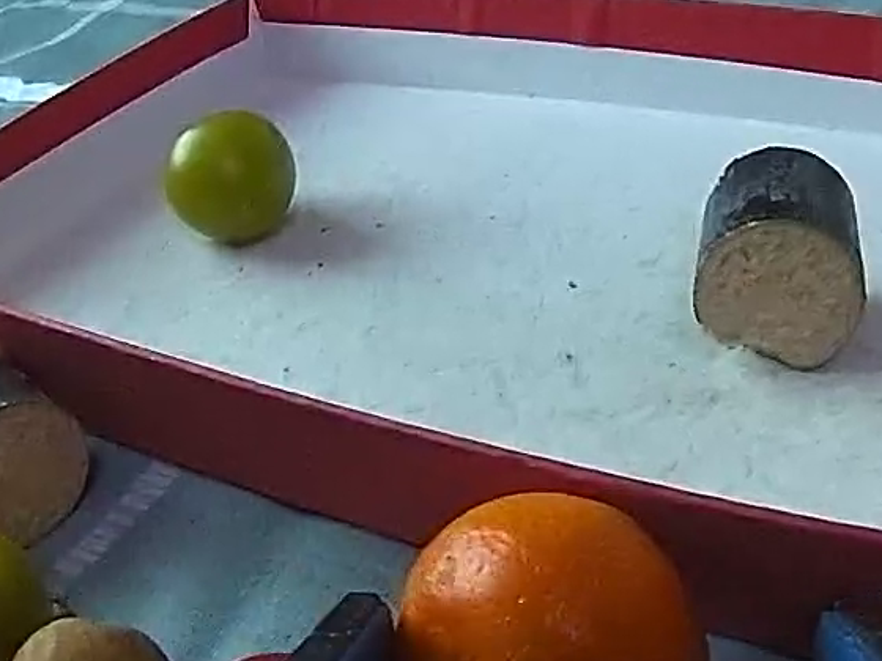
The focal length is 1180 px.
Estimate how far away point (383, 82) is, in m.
0.386
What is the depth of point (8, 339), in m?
0.227
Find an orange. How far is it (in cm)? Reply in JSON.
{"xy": [552, 644], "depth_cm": 12.7}
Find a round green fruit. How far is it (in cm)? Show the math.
Position in the image: (227, 183)
Endpoints: (211, 238), (252, 112)
Span in pixels = √((252 − 211)² + (238 − 112)²) = 133 px
Actual span ≈ 3.4 cm
Distance = focal length × actual span ÷ span in pixels = 1180 × 3.4 ÷ 133 = 30.2 cm
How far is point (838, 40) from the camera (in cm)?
31.9
